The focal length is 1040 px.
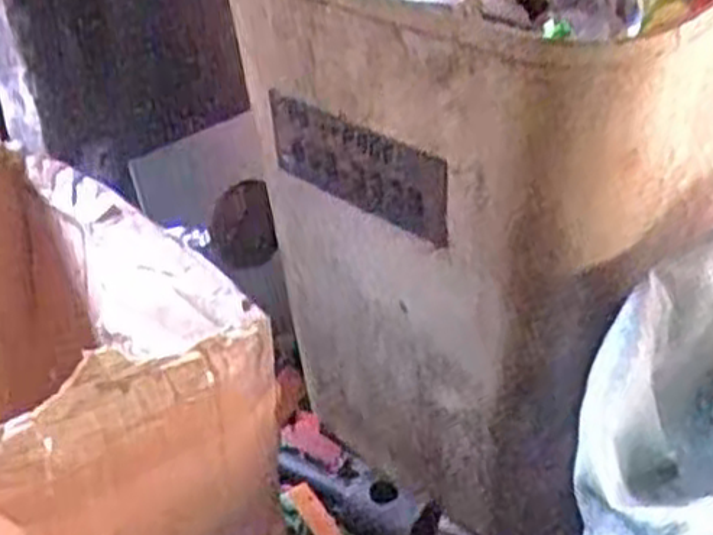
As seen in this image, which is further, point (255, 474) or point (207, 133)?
point (207, 133)

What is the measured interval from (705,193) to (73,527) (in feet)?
1.530

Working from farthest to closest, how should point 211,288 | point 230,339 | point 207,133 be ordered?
point 207,133 → point 211,288 → point 230,339

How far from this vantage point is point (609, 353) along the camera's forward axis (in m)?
0.638

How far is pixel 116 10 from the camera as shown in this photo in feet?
2.653

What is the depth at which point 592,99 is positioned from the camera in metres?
0.598

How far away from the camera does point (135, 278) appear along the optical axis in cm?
70.3

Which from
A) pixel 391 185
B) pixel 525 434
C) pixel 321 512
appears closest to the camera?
pixel 391 185

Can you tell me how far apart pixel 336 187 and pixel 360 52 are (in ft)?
0.465

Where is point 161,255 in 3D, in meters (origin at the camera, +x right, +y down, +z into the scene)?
(-0.132, -0.008, 0.698)

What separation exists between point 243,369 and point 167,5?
1.197 feet

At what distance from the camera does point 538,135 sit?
2.070 feet

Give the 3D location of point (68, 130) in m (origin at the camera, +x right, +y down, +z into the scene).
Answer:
(-0.277, -0.132, 0.987)

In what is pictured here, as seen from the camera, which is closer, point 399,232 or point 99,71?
point 399,232

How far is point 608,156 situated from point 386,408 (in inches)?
13.28

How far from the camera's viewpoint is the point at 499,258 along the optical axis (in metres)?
0.715

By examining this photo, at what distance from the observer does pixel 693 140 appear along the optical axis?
671mm

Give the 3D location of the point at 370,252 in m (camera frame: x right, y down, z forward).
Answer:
(0.011, -0.011, 0.794)

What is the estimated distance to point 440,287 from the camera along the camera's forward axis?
76.3 centimetres

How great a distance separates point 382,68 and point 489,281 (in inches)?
6.76

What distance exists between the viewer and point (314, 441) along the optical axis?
37.34 inches

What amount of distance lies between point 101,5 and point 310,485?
1.487 feet
